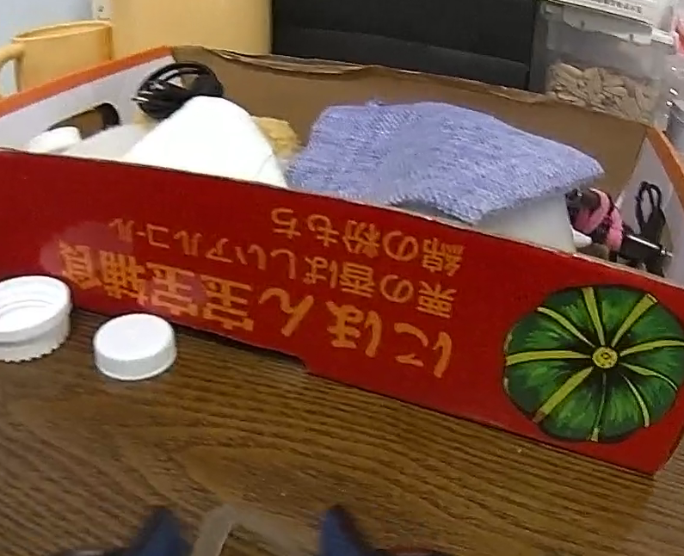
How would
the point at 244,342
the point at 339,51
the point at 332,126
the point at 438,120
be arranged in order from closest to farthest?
the point at 244,342 → the point at 438,120 → the point at 332,126 → the point at 339,51

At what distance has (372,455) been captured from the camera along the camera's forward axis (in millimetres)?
195

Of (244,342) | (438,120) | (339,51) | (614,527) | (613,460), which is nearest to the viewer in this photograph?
(614,527)

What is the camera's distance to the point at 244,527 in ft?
0.54

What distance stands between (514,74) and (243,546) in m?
0.49

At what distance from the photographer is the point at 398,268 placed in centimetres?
19.1

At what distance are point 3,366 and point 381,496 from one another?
147 mm

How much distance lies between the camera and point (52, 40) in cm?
48.7

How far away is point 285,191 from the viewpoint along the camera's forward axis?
19.0cm

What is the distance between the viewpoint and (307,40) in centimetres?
59.6

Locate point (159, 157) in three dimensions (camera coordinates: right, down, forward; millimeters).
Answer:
(-78, -54, 270)

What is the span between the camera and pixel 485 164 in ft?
0.67

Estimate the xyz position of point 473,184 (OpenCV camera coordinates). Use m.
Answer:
(0.040, -0.029, 0.191)

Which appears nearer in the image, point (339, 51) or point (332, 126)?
point (332, 126)

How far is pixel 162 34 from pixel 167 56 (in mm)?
79

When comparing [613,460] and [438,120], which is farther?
[438,120]

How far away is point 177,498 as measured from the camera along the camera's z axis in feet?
0.56

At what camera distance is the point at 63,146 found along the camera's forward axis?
0.29 metres

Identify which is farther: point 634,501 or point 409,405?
point 409,405

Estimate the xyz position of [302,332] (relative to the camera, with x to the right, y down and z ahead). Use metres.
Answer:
(-0.013, 0.018, 0.215)

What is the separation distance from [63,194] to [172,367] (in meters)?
0.08

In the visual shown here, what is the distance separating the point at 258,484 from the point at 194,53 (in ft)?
1.09

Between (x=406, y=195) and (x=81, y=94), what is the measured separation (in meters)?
0.24
